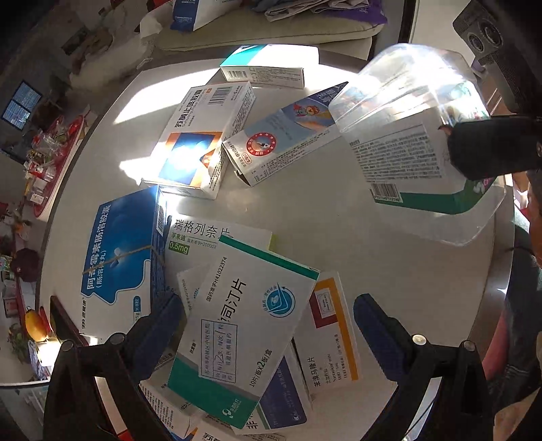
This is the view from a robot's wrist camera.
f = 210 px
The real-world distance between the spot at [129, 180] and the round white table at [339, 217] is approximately 24.1 centimeters.
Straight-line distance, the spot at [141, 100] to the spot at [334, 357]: 43.4 centimeters.
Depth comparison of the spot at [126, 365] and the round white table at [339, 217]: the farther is the round white table at [339, 217].
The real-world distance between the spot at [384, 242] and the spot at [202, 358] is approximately 14.9 centimeters.
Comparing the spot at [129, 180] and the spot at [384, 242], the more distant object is the spot at [129, 180].
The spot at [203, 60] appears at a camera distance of 24.5 centimeters.
